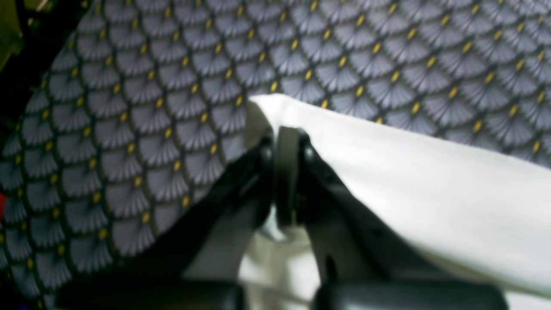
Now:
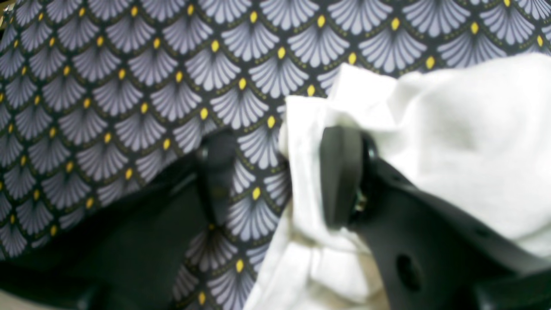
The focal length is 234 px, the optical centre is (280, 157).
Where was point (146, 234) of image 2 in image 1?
on the gripper
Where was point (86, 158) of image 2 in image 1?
[115, 197]
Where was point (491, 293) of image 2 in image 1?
on the gripper
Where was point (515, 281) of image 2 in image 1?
on the gripper
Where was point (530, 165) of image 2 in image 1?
out of view
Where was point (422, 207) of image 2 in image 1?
on the gripper
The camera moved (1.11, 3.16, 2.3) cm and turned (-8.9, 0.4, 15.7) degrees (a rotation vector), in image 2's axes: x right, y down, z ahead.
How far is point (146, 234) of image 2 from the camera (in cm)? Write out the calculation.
Match in image 1: it moves with the camera, so can't triangulate
Depth ≈ 6.3 cm
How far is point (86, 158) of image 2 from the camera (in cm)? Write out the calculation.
Match in image 1: (115, 197)
Lens distortion: small
Corrected for the turn = (115, 197) rotated by (8.9, -0.4, -15.7) degrees = (129, 203)
Parallax in y = 203 − 158 = 45 px
Pixels from centre = 203 − 157 = 46 px
Depth = (focal length × move down − pixels from centre × move ahead) ÷ parallax = (234 × 3.16 − 46 × 2.3) ÷ 45 = (739.44 − 105.8) ÷ 45 = 633.64 ÷ 45 = 14.1 cm
